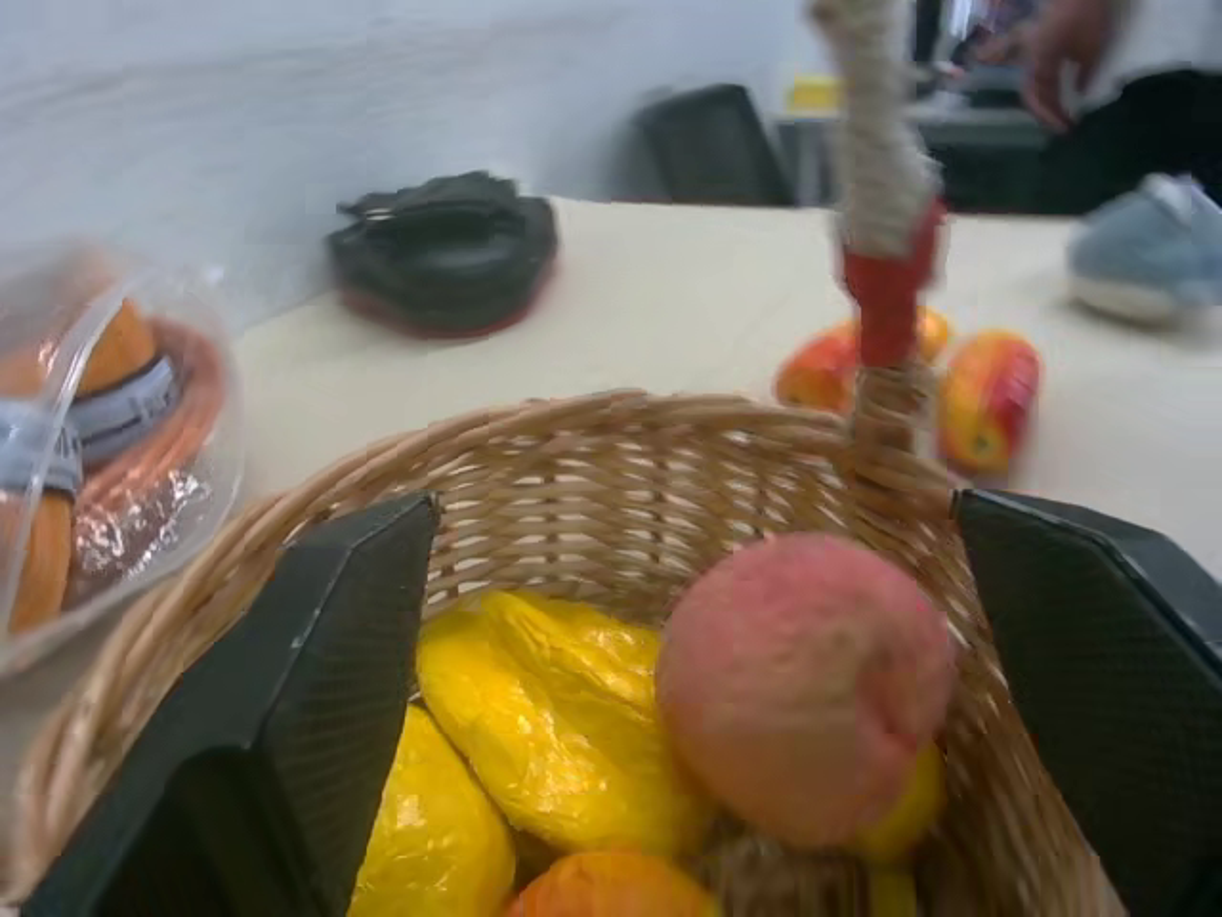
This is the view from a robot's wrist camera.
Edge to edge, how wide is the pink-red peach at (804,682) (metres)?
about 0.062 m
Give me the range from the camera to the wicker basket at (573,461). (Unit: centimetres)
about 23.2 cm
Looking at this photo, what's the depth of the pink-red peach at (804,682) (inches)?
about 6.0 in
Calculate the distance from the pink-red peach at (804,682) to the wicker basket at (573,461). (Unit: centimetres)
about 10.5 cm
